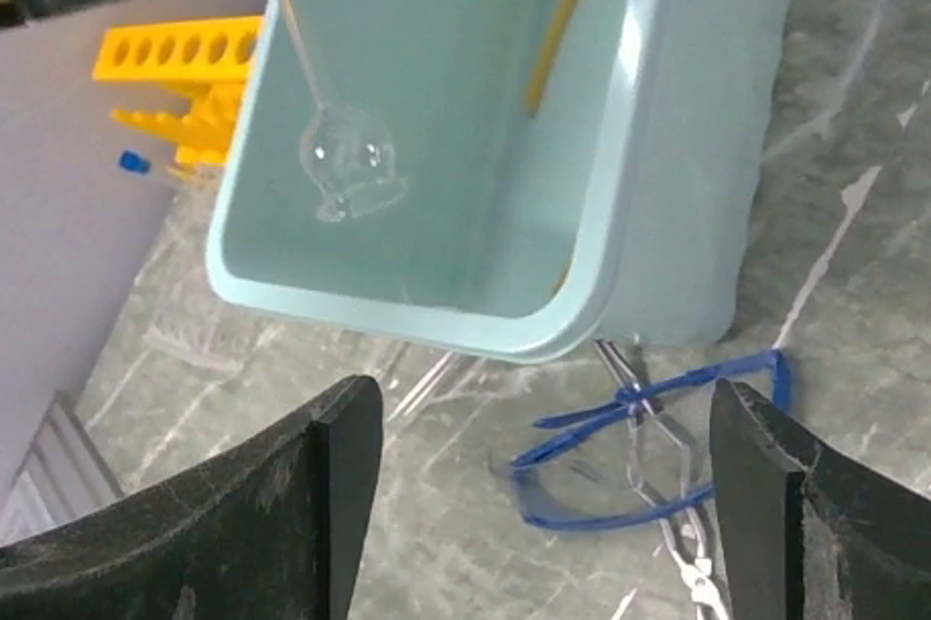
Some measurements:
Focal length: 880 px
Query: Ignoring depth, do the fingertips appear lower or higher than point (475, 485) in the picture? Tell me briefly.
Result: In the picture, the fingertips appear higher than point (475, 485).
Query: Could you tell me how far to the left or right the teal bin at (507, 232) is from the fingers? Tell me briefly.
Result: 3.5 cm to the left, more or less.
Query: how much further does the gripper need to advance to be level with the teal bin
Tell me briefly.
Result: Approx. 25.3 cm.
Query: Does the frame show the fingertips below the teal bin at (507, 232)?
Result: Yes.
